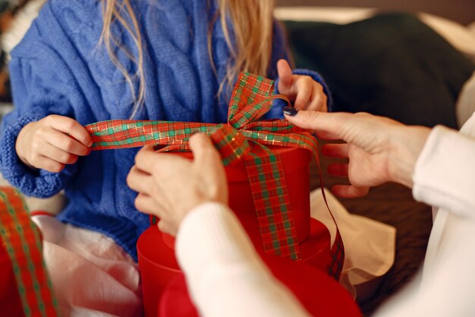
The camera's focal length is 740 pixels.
> Work out how far the green pillow @ (385, 67) is from the camera's viewpoint. Answer in feet. Digits only.
5
